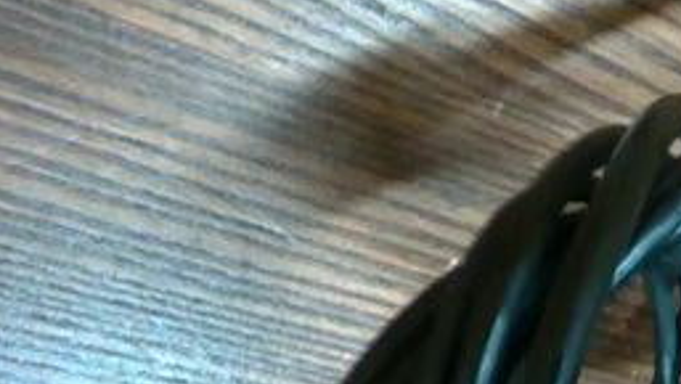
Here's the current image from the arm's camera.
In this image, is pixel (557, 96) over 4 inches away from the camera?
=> Yes
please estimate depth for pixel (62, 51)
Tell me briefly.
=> About 5.6 inches from the camera.
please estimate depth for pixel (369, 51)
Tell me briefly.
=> Approximately 5.9 inches.
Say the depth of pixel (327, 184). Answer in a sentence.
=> I'd estimate 6.1 inches.
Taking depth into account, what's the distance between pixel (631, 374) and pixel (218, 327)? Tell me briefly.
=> Around 3.5 inches, point to point.
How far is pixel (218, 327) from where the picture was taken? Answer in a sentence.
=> The depth is 6.3 inches.
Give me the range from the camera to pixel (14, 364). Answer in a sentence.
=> I'd say 6.2 inches.
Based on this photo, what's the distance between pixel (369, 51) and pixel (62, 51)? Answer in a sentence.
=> It comes to 1.8 inches.
